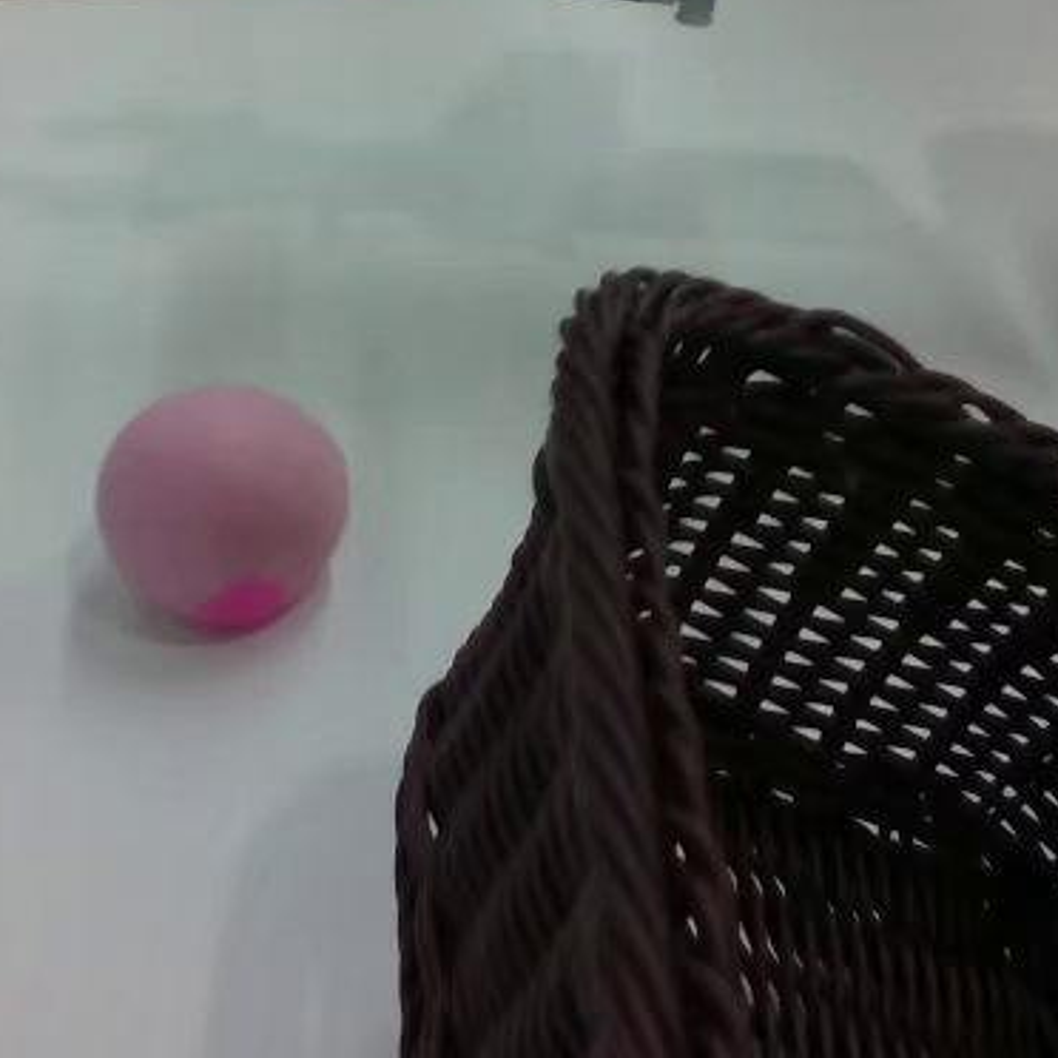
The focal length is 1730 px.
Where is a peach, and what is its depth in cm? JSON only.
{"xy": [217, 504], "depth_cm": 41.1}
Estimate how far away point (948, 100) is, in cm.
63.3
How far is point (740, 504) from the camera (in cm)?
35.8
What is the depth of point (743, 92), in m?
0.65
